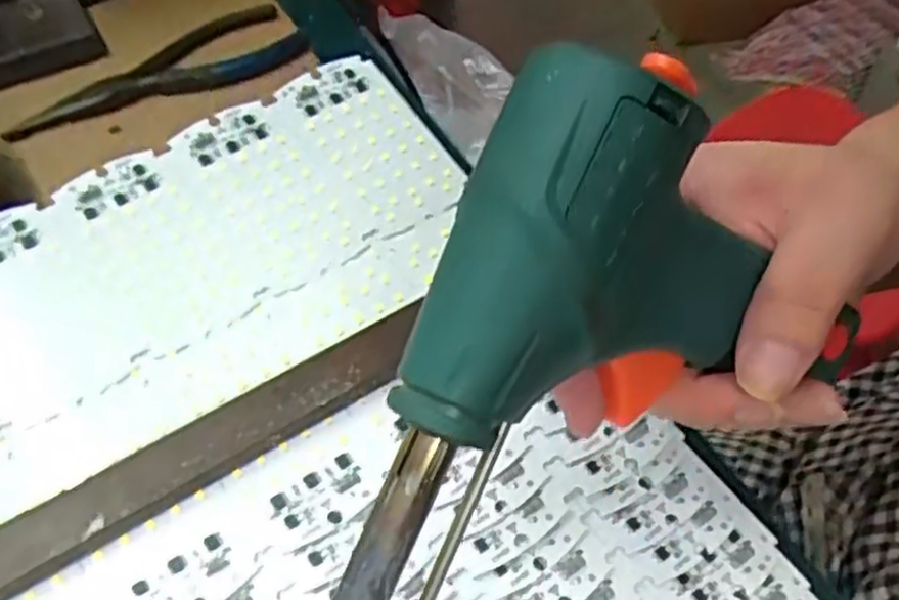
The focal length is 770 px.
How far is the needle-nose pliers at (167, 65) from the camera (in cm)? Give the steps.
Opposite edges: (16, 142), (299, 30)
Actual size across the line of sight ≈ 15.7 cm
Size in the image = √((299 - 16)² + (142 - 30)²) = 304 px
Depth = focal length · actual size / size in the image = 770 · 15.7 / 304 = 39.8 cm
